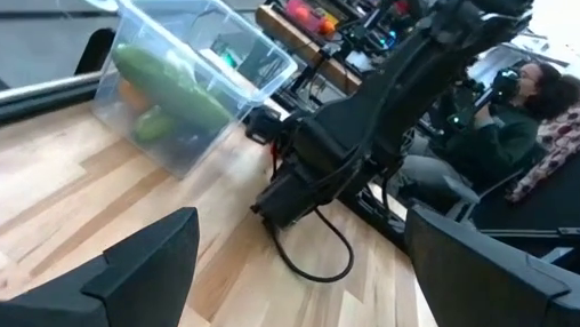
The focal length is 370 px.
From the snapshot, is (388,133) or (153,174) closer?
(153,174)

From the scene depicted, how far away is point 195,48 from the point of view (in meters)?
0.605

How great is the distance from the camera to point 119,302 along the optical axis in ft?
0.201

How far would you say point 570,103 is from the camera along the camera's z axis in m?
1.925

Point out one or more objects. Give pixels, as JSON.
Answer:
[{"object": "person", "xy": [515, 108]}]

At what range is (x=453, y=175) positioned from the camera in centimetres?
206.1

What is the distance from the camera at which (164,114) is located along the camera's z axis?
0.411 m

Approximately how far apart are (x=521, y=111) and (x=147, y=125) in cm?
209.8

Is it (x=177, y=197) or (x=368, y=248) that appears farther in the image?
(x=368, y=248)

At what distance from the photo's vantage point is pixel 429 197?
204.7 centimetres

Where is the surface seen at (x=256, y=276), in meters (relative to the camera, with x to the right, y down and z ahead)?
(-0.038, 0.127, 0.416)

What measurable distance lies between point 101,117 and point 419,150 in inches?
73.08

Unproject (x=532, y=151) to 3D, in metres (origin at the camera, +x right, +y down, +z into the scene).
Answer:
(1.253, -0.062, 1.958)

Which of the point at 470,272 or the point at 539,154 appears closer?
the point at 470,272

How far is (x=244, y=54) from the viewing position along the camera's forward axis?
59.8 centimetres

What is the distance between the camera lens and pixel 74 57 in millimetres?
1982

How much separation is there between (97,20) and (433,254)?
290.1 centimetres

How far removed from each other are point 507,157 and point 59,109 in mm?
2052
